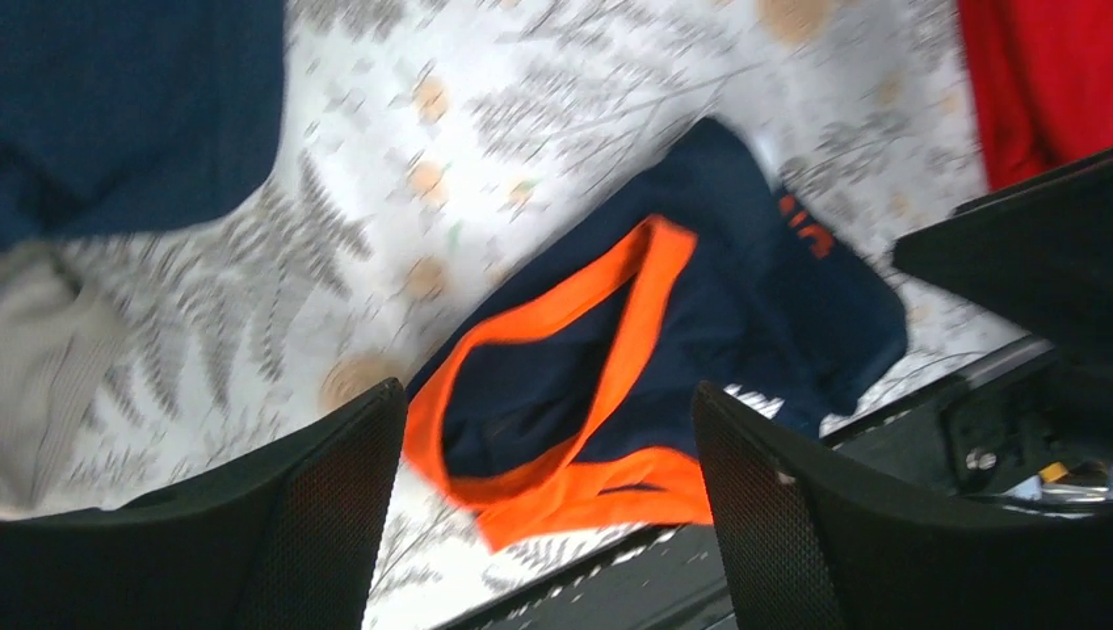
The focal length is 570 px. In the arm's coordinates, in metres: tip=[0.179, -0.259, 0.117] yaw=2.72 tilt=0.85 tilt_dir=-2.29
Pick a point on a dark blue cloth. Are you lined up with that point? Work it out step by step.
Dark blue cloth: pixel (141, 79)
Going straight down, the gripper lands at: (487, 351)
Error right in the image ≈ -0.118 m
Error up in the image ≈ 0.097 m
Image right, in the arm's axes = (cos(yaw), sin(yaw)) = (cos(2.72), sin(2.72)) = (-0.912, 0.409)
Image up, in the arm's axes = (-sin(yaw), cos(yaw)) = (-0.409, -0.912)
Move = error right · image right + error up · image up = -0.118 · (-0.912, 0.409) + 0.097 · (-0.409, -0.912) = (0.068, -0.137) m
Goal = tip + move = (0.179, -0.259) + (0.068, -0.137) = (0.247, -0.396) m
Distance to move = √(0.068² + (-0.137)²) = 0.153 m
Lined up (within 0.02 m)? 0.153 ≥ 0.02, so no
